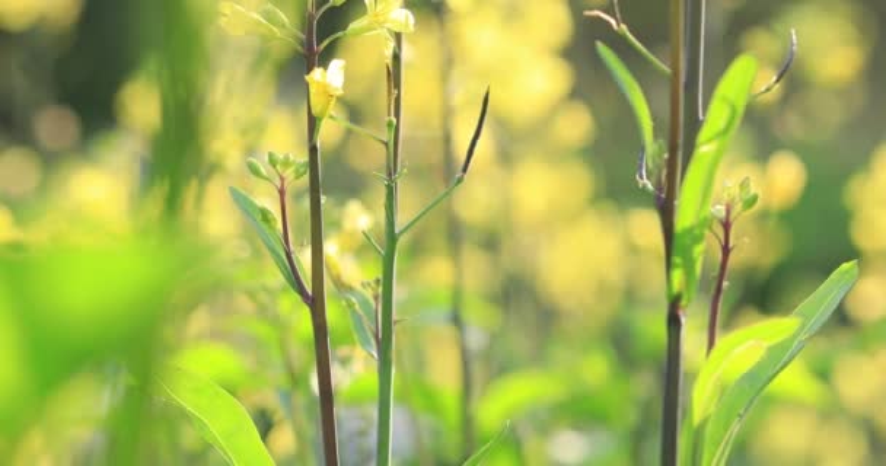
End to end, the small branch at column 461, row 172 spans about 4.3 centimetres.
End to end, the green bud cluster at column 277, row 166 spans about 1.5 centimetres.
